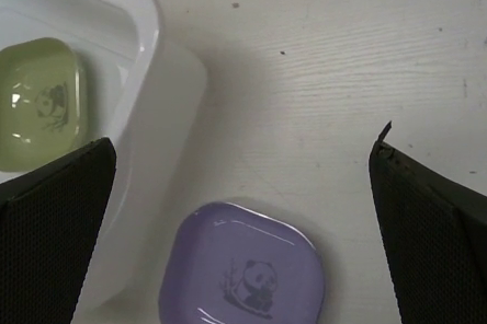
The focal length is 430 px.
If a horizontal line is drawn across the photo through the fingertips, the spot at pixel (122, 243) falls below it.
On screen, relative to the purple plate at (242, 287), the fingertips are higher.
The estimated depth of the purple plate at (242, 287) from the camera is 0.399 meters.
